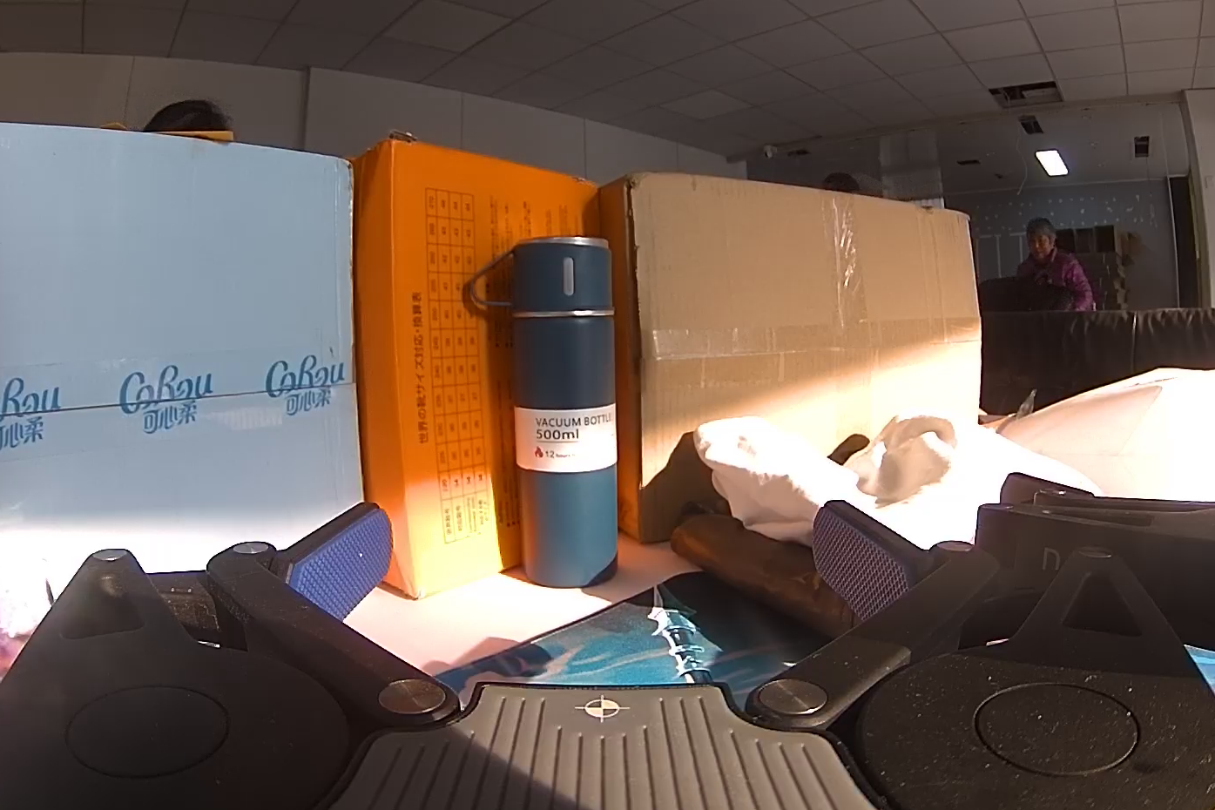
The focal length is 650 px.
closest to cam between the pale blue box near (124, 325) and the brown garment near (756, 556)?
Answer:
The pale blue box.
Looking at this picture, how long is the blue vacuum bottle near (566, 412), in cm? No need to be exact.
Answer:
About 22 centimetres.
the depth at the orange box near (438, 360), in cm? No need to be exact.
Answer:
About 40 centimetres.
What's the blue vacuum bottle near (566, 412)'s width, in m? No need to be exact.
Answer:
About 0.06 metres.
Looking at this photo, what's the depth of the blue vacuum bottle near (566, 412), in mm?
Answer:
About 402 millimetres.
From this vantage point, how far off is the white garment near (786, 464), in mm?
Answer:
About 400 millimetres.
